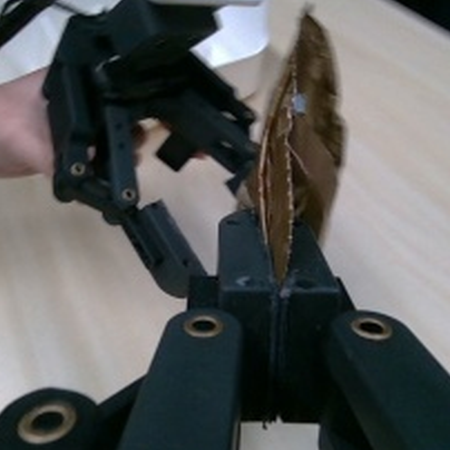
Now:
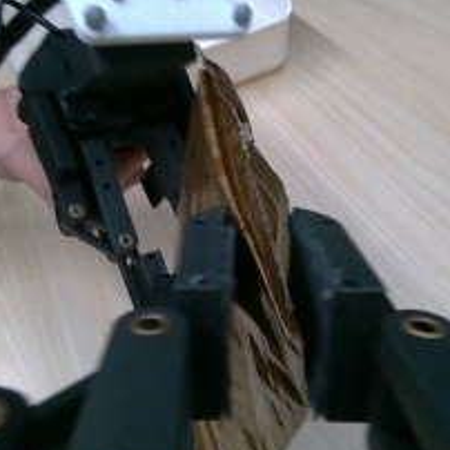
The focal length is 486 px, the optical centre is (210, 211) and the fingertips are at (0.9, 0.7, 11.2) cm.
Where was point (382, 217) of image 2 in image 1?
[343, 250]
